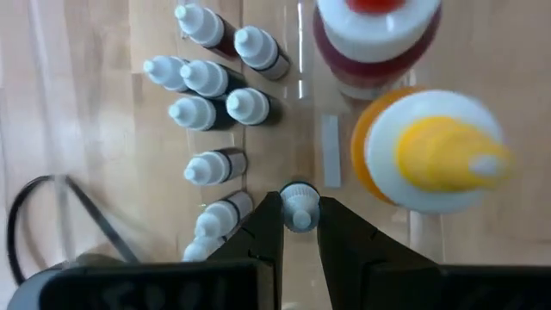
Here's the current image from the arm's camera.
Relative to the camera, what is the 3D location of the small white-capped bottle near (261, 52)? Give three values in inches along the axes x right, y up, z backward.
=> (-0.3, 2.0, -5.2)
